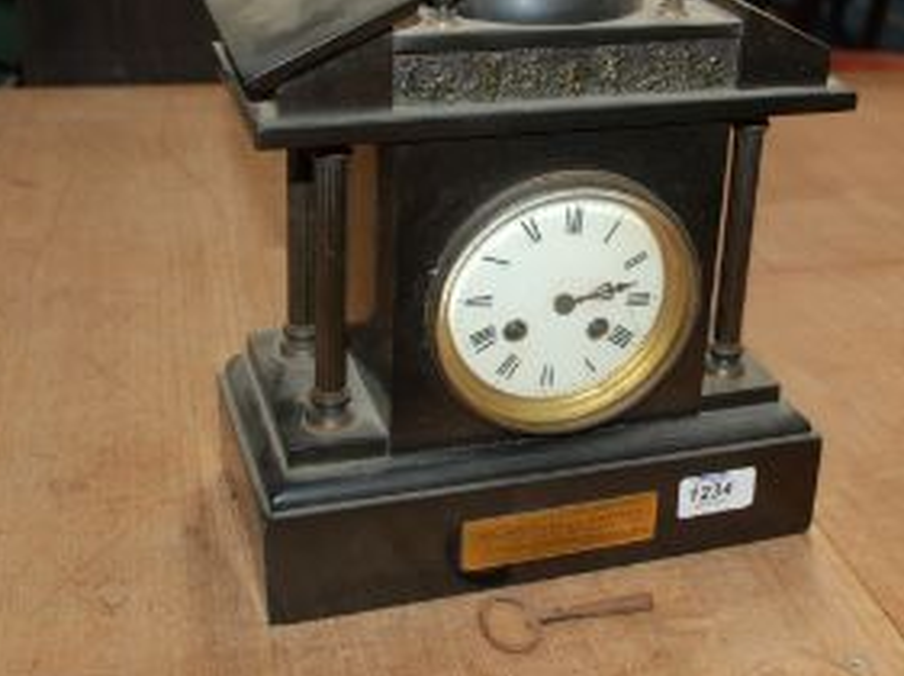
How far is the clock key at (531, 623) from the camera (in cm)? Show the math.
Edges: (477, 615), (654, 609)
Physical size ≈ 9.0 cm
Apparent size = √((654 − 477)² + (615 − 609)²) = 177 px
Focal length ≈ 1470 px
Distance = focal length × physical size / apparent size = 1470 × 9.0 / 177 = 74.7 cm
